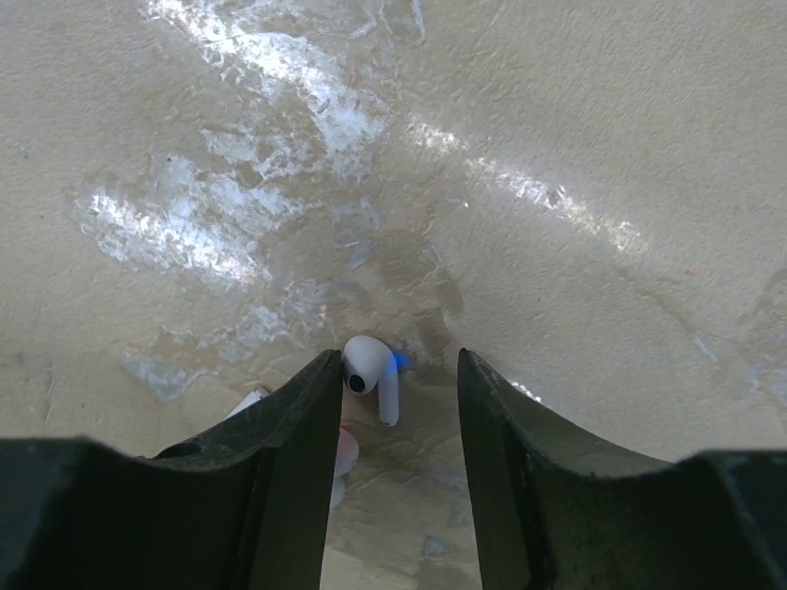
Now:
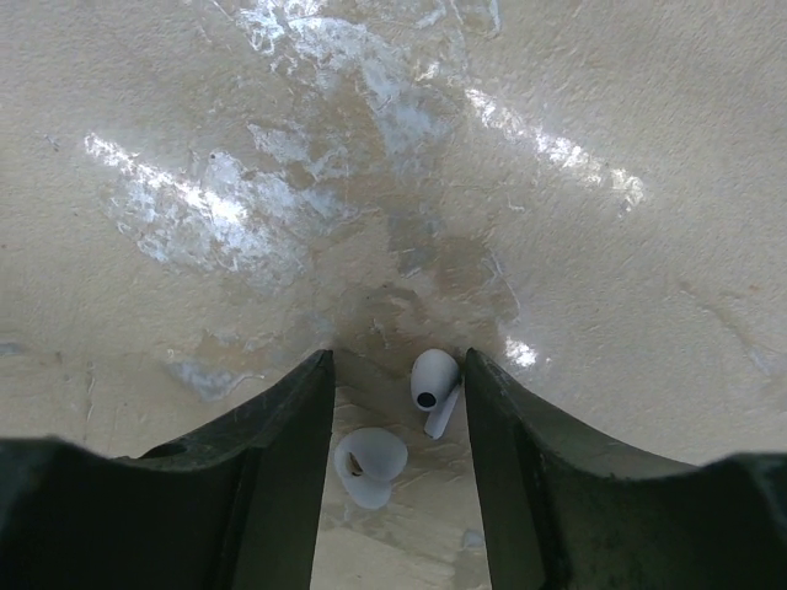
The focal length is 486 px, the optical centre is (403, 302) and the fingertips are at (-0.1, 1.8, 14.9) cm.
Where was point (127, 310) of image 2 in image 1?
[87, 309]
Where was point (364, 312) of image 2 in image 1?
[313, 306]
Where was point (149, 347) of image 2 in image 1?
[107, 346]
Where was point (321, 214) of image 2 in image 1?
[269, 211]
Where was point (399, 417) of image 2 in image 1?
[352, 414]
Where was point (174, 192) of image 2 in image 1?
[132, 193]
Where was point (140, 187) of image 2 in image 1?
[102, 190]
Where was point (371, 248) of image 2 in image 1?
[317, 243]
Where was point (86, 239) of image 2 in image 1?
[51, 240]
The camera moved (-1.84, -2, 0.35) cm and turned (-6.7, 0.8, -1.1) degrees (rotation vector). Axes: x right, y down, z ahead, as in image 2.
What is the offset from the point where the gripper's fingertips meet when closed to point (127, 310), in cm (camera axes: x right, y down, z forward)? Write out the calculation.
Same point in image 1: (87, 309)
Lens distortion: small
Corrected for the turn = (87, 309) rotated by (6.7, -0.8, 1.1) degrees = (76, 246)
Parallax in y = 246 − 310 = -64 px
Pixels from centre = 246 − 302 = -56 px
Depth = (focal length × move down − pixels from centre × move ahead) / parallax = (486 × (-2) − (-56) × 0.35) / (-64) = (-972 − (-19.6)) / (-64) = -952.4 / (-64) = 14.9 cm
Right of the camera = (x − centre x) × depth / focal length = (127 − 403) × 14.9 / 486 = -8.5 cm
Down from the camera = (y − centre y) × depth / focal length = (310 − 302) × 14.9 / 486 = 0.2 cm
Offset = (right, down, depth) − fingertips = (-8.5, 0.2, 14.9) − (-0.1, 1.8, 14.9) = (-8.4, -1.6, 0.0) cm
Is that point where the fingertips would close? no
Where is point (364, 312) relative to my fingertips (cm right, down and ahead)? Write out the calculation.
Same point in image 1: (313, 306)
Lens distortion: small
Corrected for the turn = (313, 306) rotated by (6.7, -0.8, 1.1) degrees = (306, 247)
Parallax in y = 247 − 312 = -65 px
Pixels from centre = 247 − 302 = -55 px
Depth = (focal length × move down − pixels from centre × move ahead) / parallax = (486 × (-2) − (-55) × 0.35) / (-65) = (-972 − (-19.25)) / (-65) = -952.75 / (-65) = 14.7 cm
Right of the camera = (x − centre x) × depth / focal length = (364 − 403) × 14.7 / 486 = -1.2 cm
Down from the camera = (y − centre y) × depth / focal length = (312 − 302) × 14.7 / 486 = 0.3 cm
Offset = (right, down, depth) − fingertips = (-1.2, 0.3, 14.7) − (-0.1, 1.8, 14.9) = (-1.1, -1.5, -0.2) cm
Is that point where the fingertips would close? maybe
